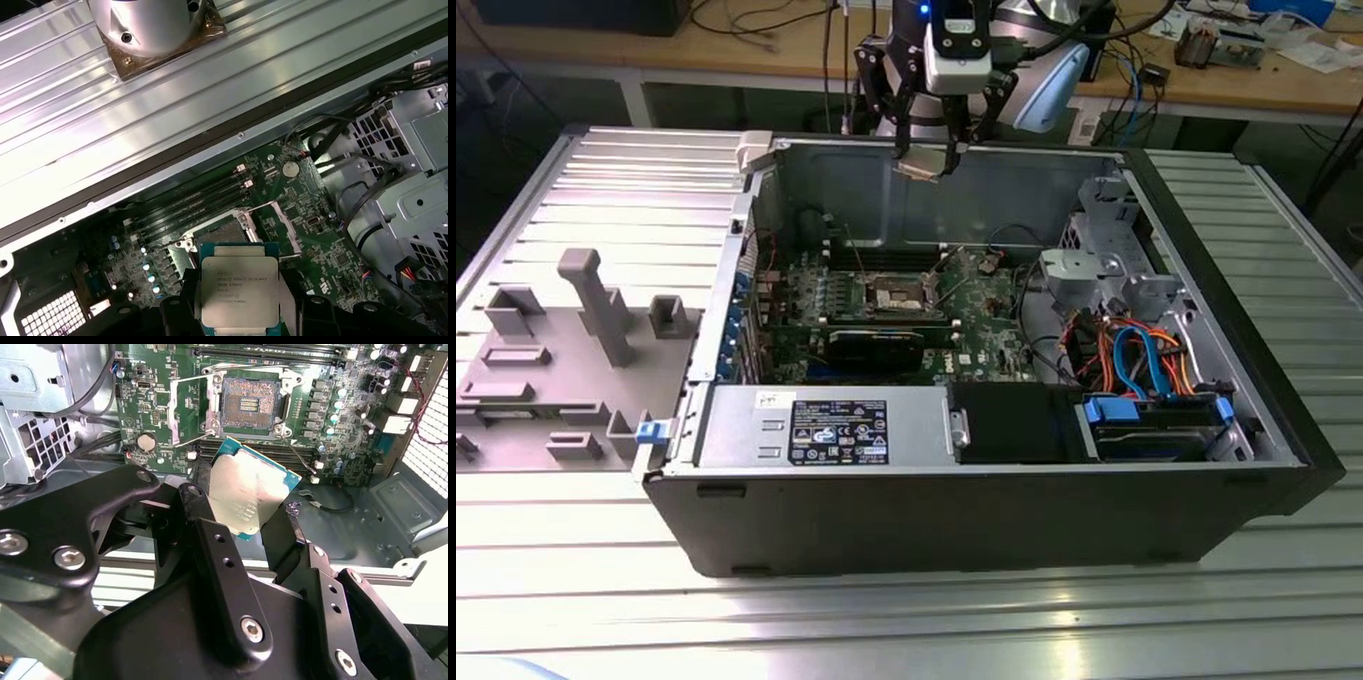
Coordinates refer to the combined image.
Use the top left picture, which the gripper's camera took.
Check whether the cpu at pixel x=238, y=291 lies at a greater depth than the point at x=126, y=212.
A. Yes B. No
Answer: B.
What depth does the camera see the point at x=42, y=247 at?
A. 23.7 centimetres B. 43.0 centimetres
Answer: A.
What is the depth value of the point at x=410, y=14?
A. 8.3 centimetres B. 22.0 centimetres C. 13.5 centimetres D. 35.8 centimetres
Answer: D.
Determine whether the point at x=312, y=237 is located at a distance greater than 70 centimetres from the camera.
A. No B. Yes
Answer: A.
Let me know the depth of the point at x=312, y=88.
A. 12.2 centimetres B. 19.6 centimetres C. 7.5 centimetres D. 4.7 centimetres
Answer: B.
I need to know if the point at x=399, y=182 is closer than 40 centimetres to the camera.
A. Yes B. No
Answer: A.
